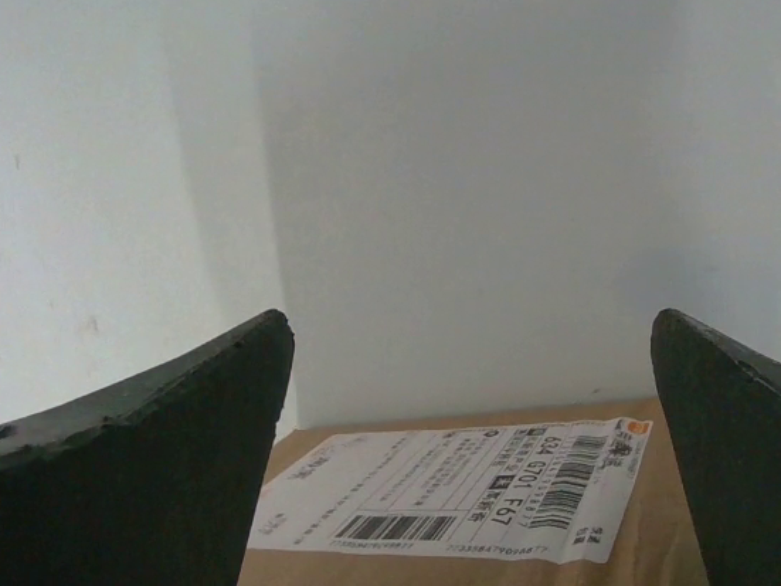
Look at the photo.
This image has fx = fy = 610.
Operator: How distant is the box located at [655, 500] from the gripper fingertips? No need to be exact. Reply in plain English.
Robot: Close to 3 in.
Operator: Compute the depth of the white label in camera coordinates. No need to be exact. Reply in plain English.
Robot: The camera is 7 in from the white label.
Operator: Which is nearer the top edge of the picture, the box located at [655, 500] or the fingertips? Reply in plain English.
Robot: The fingertips are nearer the top of the picture than the box located at [655, 500].
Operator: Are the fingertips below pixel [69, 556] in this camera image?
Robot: No.
